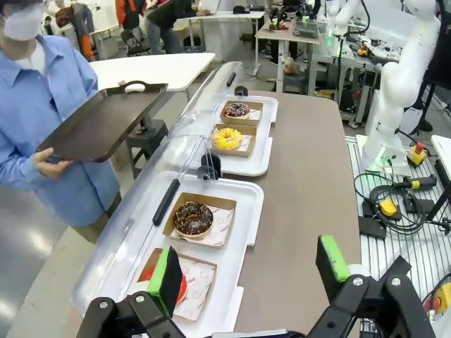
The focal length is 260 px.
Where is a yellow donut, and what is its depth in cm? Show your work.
Position in the image: (227, 137)
Edge pixels: (213, 139), (241, 139)
Span in pixels = 241 - 213 = 28 px
Real span ≈ 8.7 cm
Distance from the camera = focal length * real span / span in pixels = 260 * 8.7 / 28 = 80.8 cm
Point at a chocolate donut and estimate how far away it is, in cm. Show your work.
Position in the image: (193, 218)
Edge pixels: (174, 215), (211, 224)
Span in pixels = sqrt((211 - 174)^2 + (224 - 215)^2) = 38 px
Real span ≈ 8.7 cm
Distance from the camera = focal length * real span / span in pixels = 260 * 8.7 / 38 = 59.5 cm
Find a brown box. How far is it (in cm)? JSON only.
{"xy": [256, 105], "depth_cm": 95.7}
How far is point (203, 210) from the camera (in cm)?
58.8
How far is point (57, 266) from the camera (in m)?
1.37
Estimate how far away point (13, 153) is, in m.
0.59
